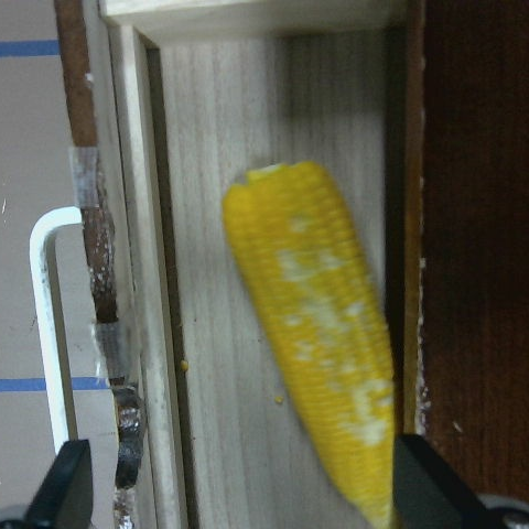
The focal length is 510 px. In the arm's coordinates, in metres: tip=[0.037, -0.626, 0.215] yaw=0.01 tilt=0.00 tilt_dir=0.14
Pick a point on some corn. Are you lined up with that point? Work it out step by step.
Corn: at (317, 330)
Where the gripper would land: (226, 368)
Offset right in the picture ≈ 0.035 m
Offset up in the picture ≈ 0.026 m
Picture right, in the arm's axes = (cos(yaw), sin(yaw)) = (cos(0.01), sin(0.01)) = (1.000, 0.010)
Picture up, in the arm's axes = (-sin(yaw), cos(yaw)) = (-0.010, 1.000)
Move = offset right × picture right + offset up × picture up = 0.035 × (1.000, 0.010) + 0.026 × (-0.010, 1.000) = (0.035, 0.026) m
New position = tip + move = (0.037, -0.626) + (0.035, 0.026) = (0.072, -0.600) m
Length of the move = √(0.035² + 0.026²) = 0.044 m
Lined up (within 0.02 m)? 0.044 ≥ 0.02, so no
